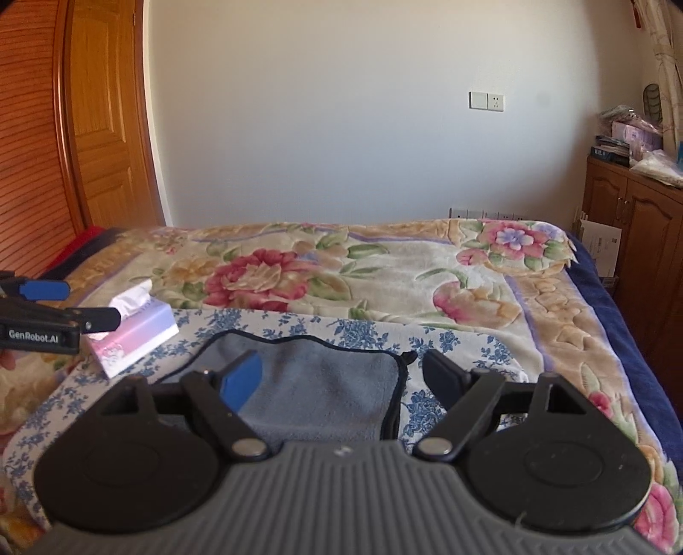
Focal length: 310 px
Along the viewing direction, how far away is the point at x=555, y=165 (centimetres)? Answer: 126.4 cm
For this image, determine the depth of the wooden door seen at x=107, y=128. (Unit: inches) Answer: 48.7 in
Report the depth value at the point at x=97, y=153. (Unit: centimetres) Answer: 121.1 cm
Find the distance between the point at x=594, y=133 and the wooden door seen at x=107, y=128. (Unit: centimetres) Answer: 260.9 cm
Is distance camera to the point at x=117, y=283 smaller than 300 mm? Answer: no
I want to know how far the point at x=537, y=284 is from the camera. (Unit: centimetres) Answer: 57.6 cm
